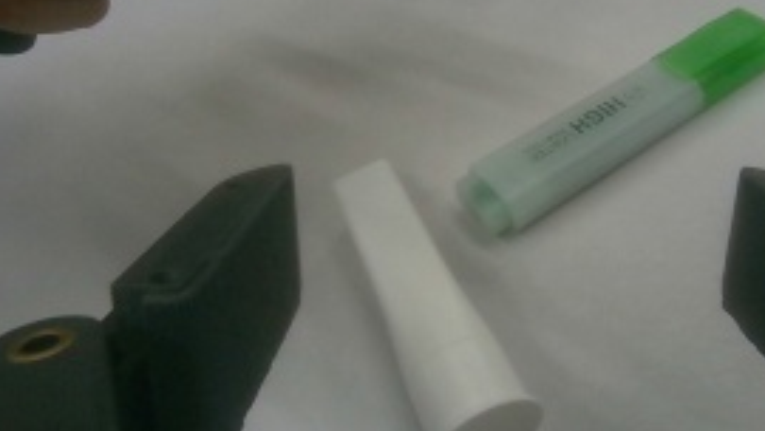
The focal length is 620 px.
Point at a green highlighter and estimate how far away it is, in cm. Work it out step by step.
Position in the image: (621, 120)
Edges: (604, 89), (641, 149)
Size in pixels = √((641 - 604)² + (149 - 89)²) = 70 px
Actual size ≈ 2.2 cm
Depth = focal length × actual size / size in pixels = 620 × 2.2 / 70 = 19.5 cm
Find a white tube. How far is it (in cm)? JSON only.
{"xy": [432, 316], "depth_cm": 14.6}
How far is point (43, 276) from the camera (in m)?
0.212
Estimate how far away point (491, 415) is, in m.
0.127
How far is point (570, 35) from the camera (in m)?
0.245
